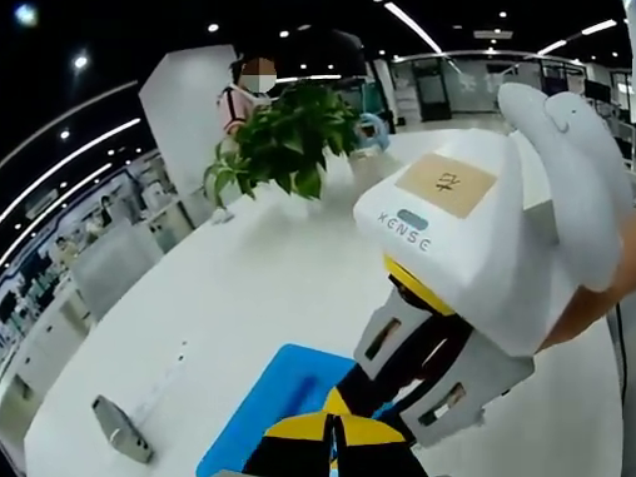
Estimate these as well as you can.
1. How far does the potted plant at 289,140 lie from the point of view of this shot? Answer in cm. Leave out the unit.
49.4
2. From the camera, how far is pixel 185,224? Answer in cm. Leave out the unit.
336.0
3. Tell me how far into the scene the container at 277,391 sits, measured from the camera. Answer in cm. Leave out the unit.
23.0
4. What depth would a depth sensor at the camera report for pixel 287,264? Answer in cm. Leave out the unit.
50.7
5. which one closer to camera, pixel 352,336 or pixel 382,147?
pixel 352,336
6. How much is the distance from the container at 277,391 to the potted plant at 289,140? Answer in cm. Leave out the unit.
43.5
